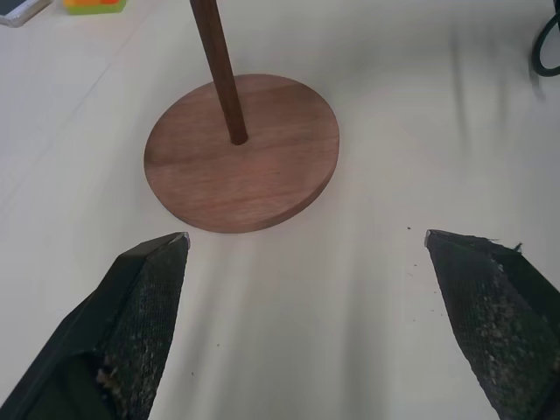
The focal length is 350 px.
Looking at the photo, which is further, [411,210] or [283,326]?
[411,210]

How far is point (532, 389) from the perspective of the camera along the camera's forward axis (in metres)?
0.062

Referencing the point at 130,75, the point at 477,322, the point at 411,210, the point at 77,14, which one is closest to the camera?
the point at 477,322

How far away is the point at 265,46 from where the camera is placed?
324mm

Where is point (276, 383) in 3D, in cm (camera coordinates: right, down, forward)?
(-0.2, 8.9, 17.8)

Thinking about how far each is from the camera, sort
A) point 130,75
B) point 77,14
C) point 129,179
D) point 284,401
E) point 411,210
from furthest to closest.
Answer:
point 77,14, point 130,75, point 129,179, point 411,210, point 284,401

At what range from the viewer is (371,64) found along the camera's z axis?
0.963 feet

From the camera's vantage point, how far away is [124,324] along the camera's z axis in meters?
0.064

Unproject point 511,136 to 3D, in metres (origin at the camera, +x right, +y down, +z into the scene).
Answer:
(0.161, -0.053, 0.239)

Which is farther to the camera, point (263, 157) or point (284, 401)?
point (263, 157)

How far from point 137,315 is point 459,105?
270 mm

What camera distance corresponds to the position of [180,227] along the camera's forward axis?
0.770 feet

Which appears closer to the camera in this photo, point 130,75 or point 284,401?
point 284,401

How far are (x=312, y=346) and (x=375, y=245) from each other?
70mm

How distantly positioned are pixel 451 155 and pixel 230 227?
0.158m

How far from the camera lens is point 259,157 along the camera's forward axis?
24.1 cm

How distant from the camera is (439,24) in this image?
30.9 centimetres

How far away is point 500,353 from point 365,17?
338mm

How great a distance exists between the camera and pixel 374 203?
226 mm

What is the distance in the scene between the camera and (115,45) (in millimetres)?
363

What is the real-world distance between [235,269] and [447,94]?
208 millimetres

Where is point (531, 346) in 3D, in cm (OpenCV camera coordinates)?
(4.5, 2.4, 6.2)

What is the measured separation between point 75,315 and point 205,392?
5.49 inches
